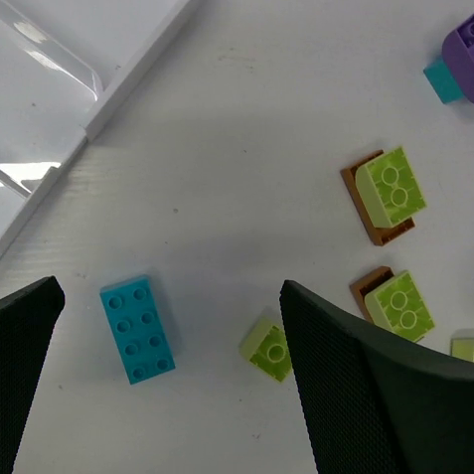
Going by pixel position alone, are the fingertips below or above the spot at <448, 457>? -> above
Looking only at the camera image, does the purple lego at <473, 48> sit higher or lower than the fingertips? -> higher
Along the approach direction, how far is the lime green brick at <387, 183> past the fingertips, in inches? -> 4.5 inches
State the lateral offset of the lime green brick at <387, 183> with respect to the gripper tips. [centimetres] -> 14.1 centimetres right
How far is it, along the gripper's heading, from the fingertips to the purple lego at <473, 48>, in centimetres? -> 18.5 centimetres
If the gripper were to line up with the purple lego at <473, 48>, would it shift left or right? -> right
